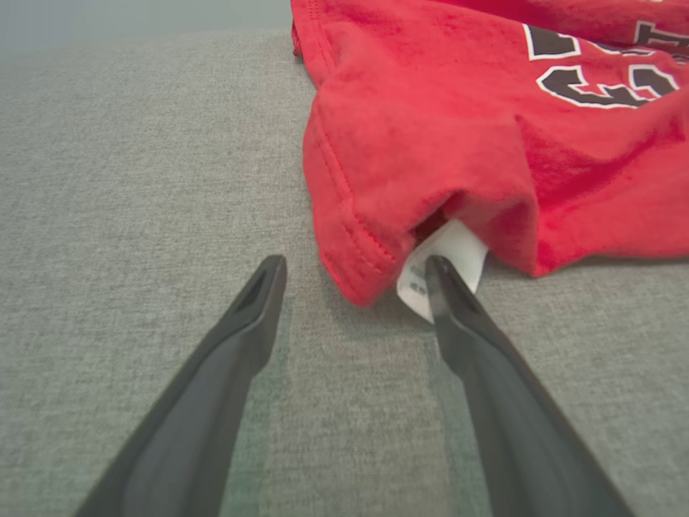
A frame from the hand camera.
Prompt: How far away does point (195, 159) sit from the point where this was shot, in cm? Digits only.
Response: 15.1

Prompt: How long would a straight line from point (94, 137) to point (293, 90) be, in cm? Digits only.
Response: 10.0

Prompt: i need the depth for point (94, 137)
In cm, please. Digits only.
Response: 16.3

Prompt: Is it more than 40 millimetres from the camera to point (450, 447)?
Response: Yes.

